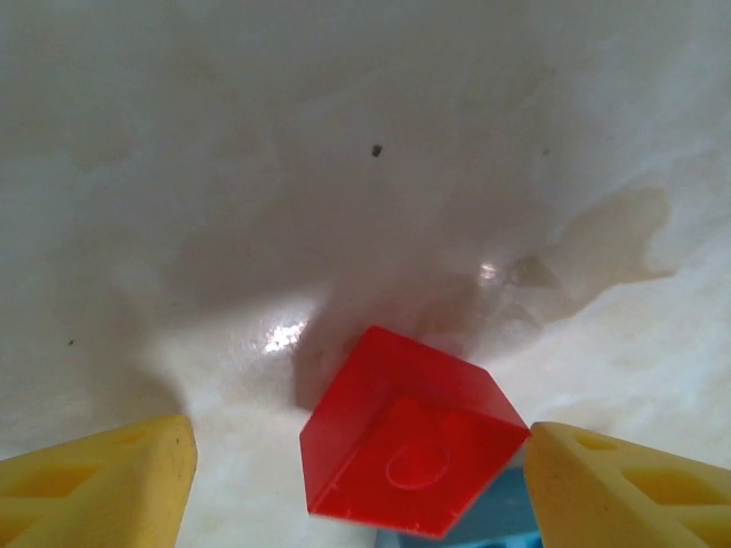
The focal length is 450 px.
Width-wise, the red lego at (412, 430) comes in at 36 mm.
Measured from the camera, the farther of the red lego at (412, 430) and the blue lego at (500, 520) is the blue lego.
